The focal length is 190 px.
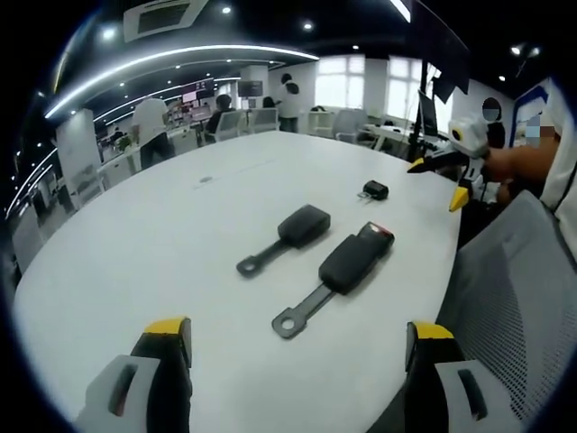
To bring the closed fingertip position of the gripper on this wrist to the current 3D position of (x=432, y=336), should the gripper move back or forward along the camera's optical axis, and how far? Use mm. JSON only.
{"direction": "back", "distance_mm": 45}

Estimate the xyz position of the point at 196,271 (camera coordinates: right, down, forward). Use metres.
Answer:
(-0.136, 0.056, 0.233)

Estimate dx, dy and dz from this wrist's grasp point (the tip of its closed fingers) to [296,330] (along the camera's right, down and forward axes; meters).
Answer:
(-0.004, 0.043, 0.061)

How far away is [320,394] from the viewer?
124 mm

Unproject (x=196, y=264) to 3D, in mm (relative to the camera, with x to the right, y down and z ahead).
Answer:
(-142, 49, 241)

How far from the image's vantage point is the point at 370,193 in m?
0.407

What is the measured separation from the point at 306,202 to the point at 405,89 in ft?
14.325

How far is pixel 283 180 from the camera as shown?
457mm

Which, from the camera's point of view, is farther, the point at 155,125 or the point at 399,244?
the point at 155,125

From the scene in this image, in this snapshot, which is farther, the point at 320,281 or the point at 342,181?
the point at 342,181

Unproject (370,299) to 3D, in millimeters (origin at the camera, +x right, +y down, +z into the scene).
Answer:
(89, 84, 208)

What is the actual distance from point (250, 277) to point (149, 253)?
0.190 meters

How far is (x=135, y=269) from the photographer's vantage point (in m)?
0.222

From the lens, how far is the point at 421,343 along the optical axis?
6.8 cm

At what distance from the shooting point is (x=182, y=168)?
583 mm

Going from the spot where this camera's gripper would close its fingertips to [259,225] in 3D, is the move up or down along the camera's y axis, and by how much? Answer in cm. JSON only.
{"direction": "up", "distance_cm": 6.5}

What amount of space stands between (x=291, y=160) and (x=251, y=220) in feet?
1.115

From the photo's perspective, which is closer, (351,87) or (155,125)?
(155,125)

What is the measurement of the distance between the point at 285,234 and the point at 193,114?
390.9 cm

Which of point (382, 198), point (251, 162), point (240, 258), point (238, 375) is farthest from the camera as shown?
point (251, 162)

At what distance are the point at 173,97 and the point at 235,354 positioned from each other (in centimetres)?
612.5

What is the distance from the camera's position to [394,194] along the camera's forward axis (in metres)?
0.425

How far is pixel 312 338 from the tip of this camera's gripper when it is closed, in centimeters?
7.8

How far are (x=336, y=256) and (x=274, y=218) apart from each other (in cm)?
14.4

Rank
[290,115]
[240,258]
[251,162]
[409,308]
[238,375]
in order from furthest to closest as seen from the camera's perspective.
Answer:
[290,115]
[251,162]
[240,258]
[409,308]
[238,375]

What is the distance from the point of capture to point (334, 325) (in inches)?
7.27

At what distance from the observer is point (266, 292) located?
0.709 feet
